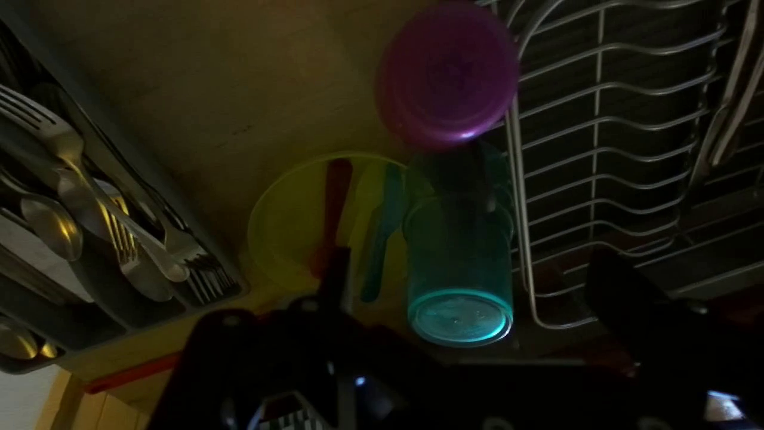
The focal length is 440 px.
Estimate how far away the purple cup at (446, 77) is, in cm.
18.7
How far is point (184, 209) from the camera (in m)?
0.344
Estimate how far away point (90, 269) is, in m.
0.388
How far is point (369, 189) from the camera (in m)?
0.406
